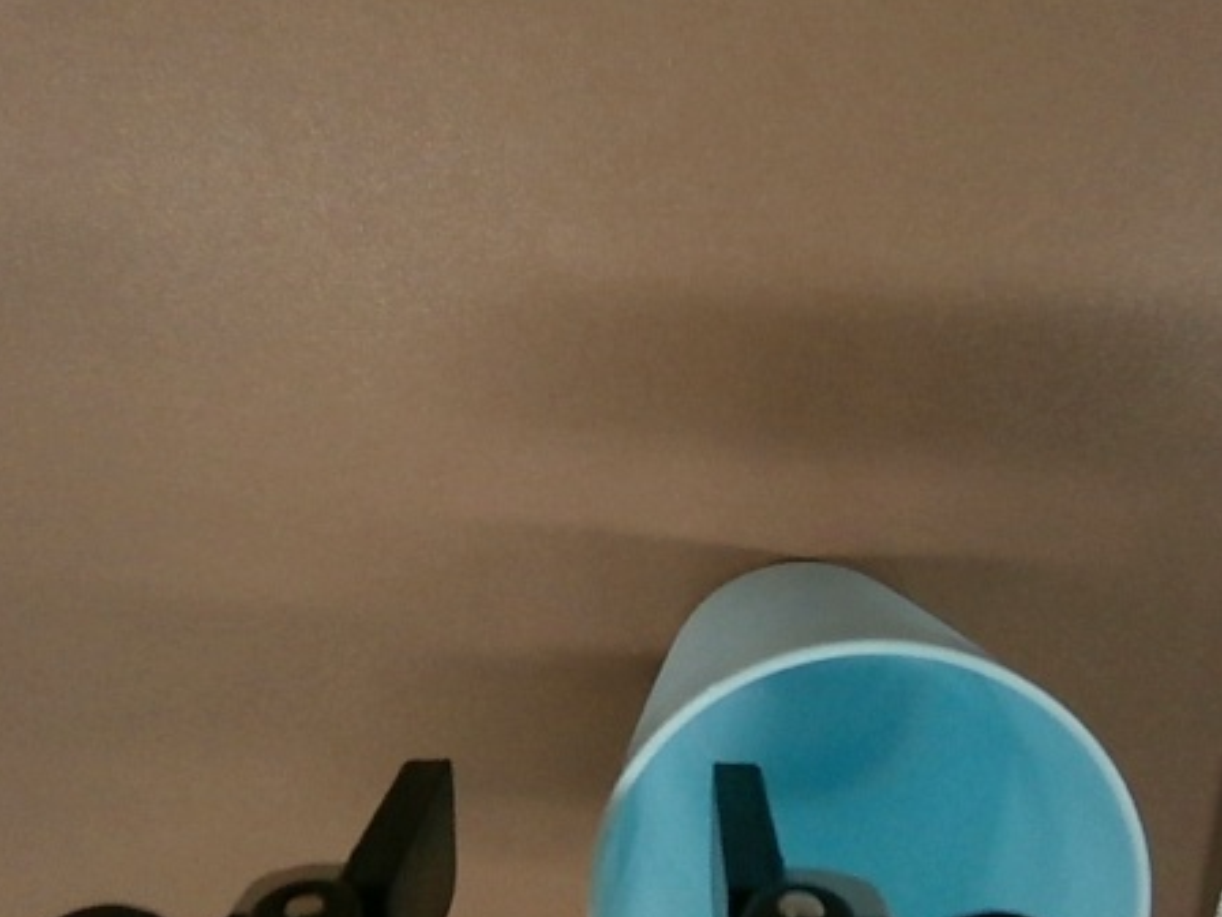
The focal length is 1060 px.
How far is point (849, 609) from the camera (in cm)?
16.3
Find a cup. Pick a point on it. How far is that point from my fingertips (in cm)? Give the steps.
Where the fingertips would meet: pixel (577, 862), depth ≈ 16.4 cm
Cup: pixel (928, 776), depth ≈ 20.3 cm
Ahead = object depth − fingertip depth = 20.3 − 16.4 = 3.9 cm
Right of the fingertips ≈ 6.5 cm
Down from the fingertips ≈ -0.2 cm
Total distance = √(ahead² + right² + down²) = √(3.9² + 6.5² + (-0.2)²) = 7.6 cm
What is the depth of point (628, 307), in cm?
20.8
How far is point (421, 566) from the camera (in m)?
0.214
